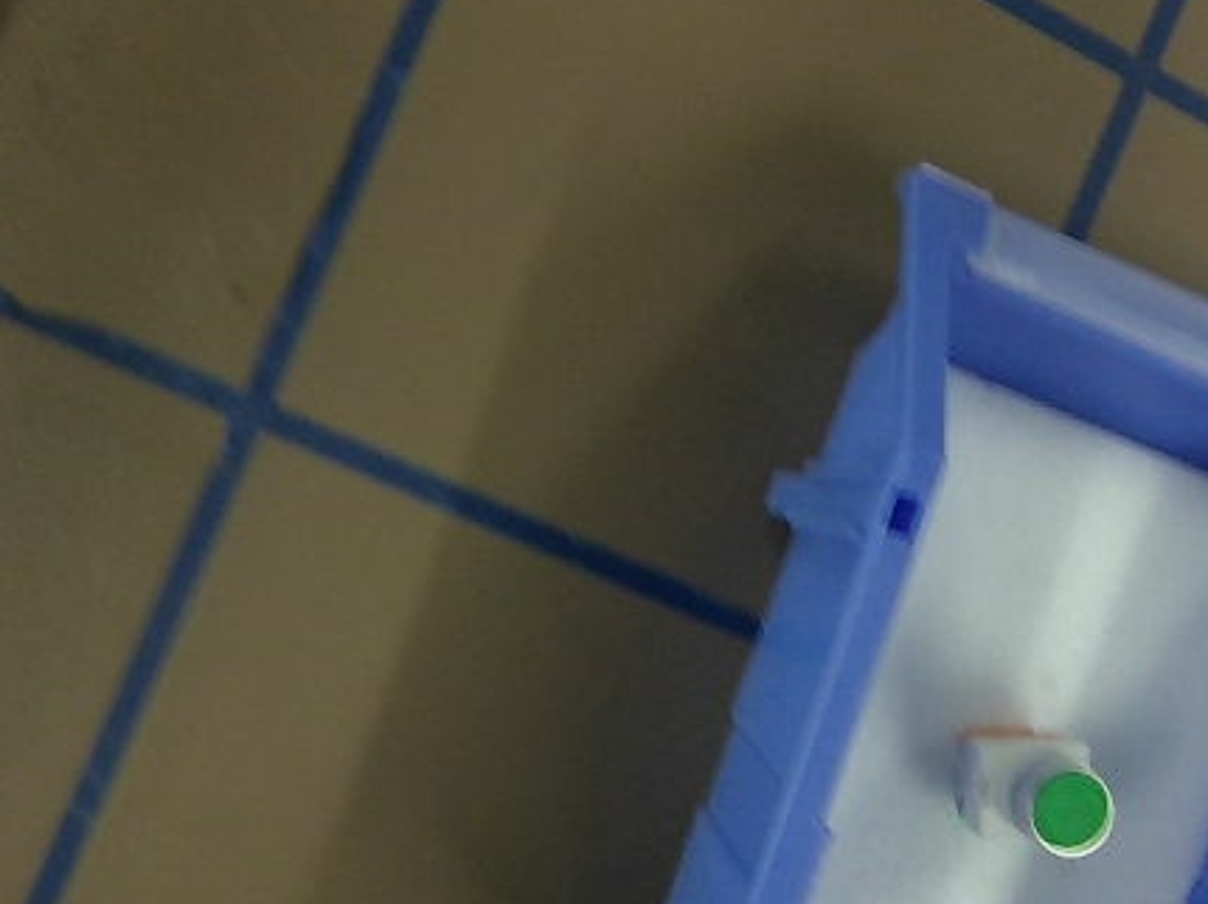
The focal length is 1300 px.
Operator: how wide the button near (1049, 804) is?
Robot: roughly 27 millimeters
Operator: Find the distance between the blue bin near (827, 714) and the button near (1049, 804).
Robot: roughly 131 millimeters
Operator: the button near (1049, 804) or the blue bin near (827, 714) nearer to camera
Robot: the blue bin
